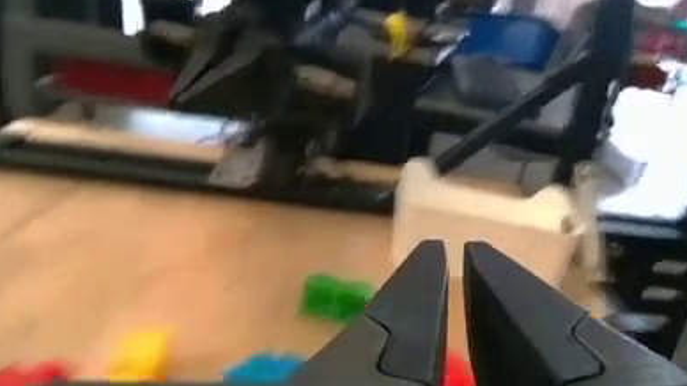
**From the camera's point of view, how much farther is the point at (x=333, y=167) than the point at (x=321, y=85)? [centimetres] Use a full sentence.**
The distance from the camera to the point at (x=333, y=167) minus the distance to the point at (x=321, y=85) comes out to 37.9 centimeters.

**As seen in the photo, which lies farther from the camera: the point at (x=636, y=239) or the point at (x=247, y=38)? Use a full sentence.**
Between the point at (x=636, y=239) and the point at (x=247, y=38), the object deeper in the scene is the point at (x=636, y=239).

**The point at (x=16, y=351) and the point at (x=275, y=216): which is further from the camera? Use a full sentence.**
Of the pair the point at (x=16, y=351) and the point at (x=275, y=216), the one farther out is the point at (x=275, y=216).

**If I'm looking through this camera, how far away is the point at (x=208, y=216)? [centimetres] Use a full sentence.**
From the viewpoint of this photo, the point at (x=208, y=216) is 65.9 centimeters away.

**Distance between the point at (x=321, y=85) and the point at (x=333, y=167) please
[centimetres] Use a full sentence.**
The vector from the point at (x=321, y=85) to the point at (x=333, y=167) has a length of 38.1 centimeters.

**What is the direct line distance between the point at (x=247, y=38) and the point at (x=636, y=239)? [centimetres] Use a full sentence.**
A string stretched from the point at (x=247, y=38) to the point at (x=636, y=239) would measure 67.0 centimeters.

